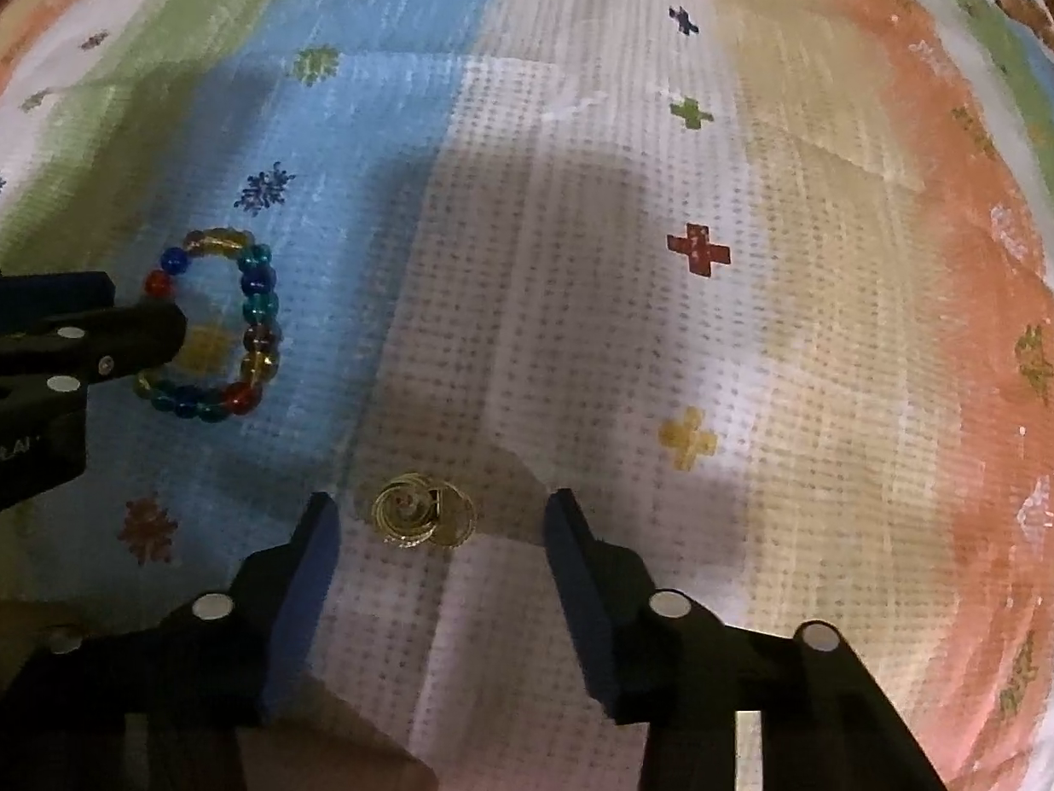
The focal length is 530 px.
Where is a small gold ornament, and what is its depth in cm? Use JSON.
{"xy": [421, 510], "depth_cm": 12.8}
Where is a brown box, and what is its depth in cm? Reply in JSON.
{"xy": [332, 788], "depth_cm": 10.1}
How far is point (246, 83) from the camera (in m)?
0.178
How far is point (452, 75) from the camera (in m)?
0.165
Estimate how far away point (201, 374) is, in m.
0.146
